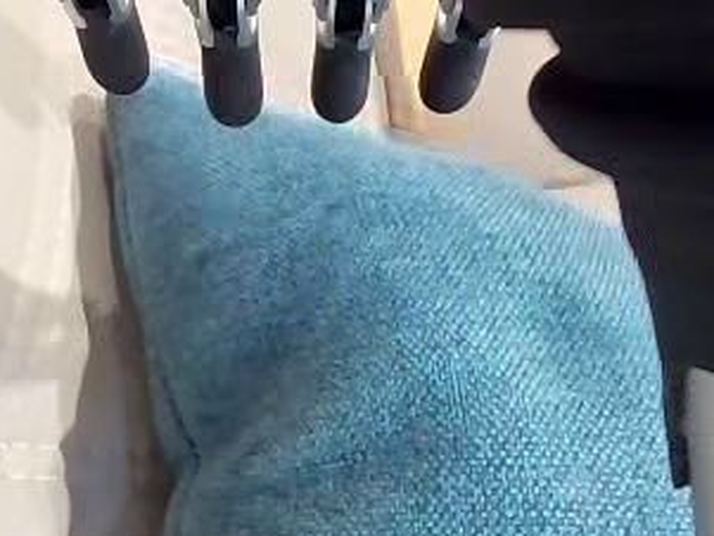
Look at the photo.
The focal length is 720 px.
- In this image, which is closer: the point at column 506, row 333 or the point at column 603, row 79?
(A) the point at column 506, row 333
(B) the point at column 603, row 79
- B
- Guess how far the cushion located at column 546, row 449 is from the lens.
(A) 16.0 centimetres
(B) 28.7 centimetres
(C) 51.5 centimetres
- A
- Tell me the distance from the viewpoint to the point at column 292, row 432.
(A) 17.5 centimetres
(B) 61.8 centimetres
(C) 32.9 centimetres
- A
- Quick sanity check: the point at column 494, row 463 more than 10 centimetres out from the camera?
(A) No
(B) Yes
- B
